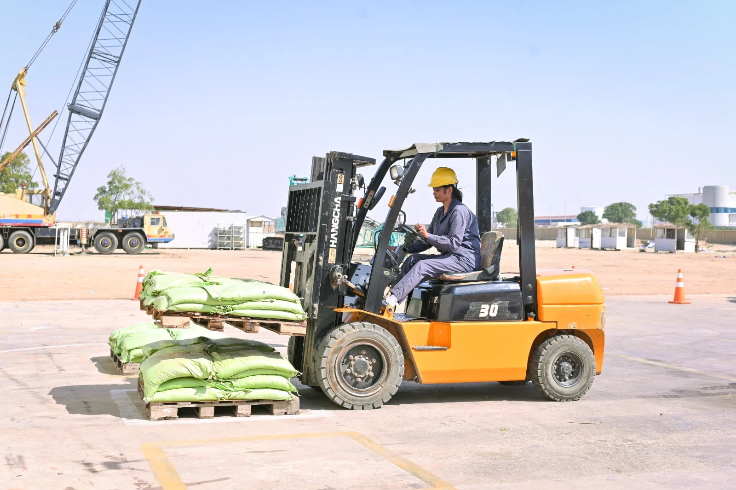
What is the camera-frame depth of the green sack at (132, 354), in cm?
889.1
